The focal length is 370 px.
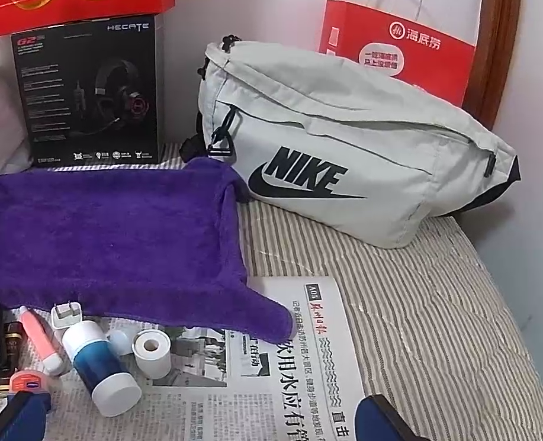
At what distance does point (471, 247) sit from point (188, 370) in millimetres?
450

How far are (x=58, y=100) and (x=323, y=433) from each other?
52.9 centimetres

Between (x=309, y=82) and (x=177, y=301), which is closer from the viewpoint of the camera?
(x=177, y=301)

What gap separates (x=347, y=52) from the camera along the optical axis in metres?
0.472

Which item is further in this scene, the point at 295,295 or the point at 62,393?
the point at 295,295

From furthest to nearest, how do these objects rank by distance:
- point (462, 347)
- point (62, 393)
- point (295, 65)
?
point (295, 65) → point (462, 347) → point (62, 393)

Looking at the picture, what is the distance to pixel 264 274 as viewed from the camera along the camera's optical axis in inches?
14.82

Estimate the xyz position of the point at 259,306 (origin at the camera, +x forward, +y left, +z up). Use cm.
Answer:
(29.8, 1.0, -7.1)

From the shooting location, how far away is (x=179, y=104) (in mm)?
578

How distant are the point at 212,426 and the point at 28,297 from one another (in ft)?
0.680

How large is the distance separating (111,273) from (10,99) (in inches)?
13.62

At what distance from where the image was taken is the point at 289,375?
0.279 metres

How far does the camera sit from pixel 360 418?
3.97 inches

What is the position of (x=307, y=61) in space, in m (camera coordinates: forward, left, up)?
(0.428, -0.051, 0.201)

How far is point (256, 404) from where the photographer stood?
10.02 inches

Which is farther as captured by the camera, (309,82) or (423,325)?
(309,82)

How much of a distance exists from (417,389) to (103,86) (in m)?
0.526

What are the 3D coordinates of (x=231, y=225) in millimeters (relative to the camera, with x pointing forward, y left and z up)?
(382, 42, -5)

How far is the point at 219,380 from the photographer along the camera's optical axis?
0.875ft

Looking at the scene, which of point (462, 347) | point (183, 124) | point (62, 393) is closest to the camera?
point (62, 393)

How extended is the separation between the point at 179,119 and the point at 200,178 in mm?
196

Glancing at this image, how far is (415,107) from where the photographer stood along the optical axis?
1.328 feet

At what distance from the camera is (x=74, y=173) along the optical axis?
1.409ft
